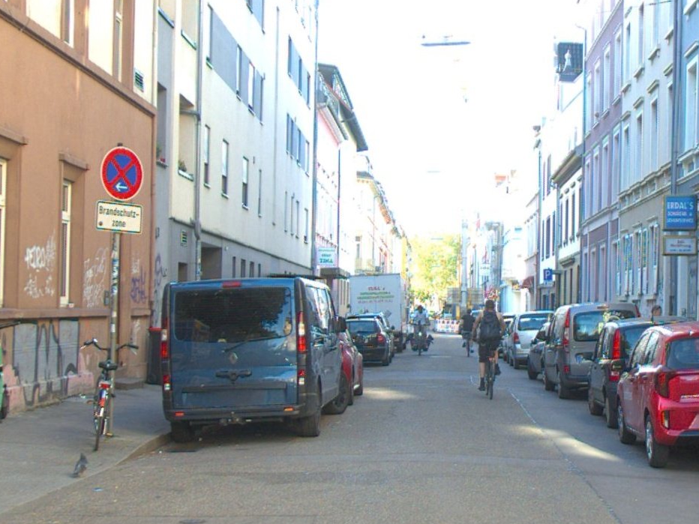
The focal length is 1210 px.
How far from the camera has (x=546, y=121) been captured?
72.0 m

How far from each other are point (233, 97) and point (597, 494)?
24.9 m

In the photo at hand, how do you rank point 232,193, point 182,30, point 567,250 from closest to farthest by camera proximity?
point 182,30
point 232,193
point 567,250

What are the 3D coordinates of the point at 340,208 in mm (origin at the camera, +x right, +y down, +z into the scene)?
(-524, -2960, 70076)

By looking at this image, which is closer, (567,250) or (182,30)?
(182,30)

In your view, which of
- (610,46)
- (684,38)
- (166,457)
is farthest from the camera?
(610,46)

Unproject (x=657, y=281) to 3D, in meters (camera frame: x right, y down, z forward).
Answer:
(8.48, 0.50, 32.89)

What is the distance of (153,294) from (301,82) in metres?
28.0

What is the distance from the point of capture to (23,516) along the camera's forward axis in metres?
9.04

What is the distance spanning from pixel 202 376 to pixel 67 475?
319 centimetres

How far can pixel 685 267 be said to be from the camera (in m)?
29.8

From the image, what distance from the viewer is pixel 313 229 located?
56074 millimetres

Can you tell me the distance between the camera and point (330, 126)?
6277 cm

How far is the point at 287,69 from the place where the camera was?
45.6 m

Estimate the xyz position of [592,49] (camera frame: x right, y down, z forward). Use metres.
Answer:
(10.08, -8.41, 49.78)

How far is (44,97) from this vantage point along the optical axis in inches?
700

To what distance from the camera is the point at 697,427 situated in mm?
12537

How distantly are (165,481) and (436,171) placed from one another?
182 feet

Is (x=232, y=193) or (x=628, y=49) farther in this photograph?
(x=628, y=49)

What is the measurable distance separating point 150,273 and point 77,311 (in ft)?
16.1

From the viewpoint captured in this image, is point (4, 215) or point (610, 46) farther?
point (610, 46)

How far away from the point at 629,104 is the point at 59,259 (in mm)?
25029

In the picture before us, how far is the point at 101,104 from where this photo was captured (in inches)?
814
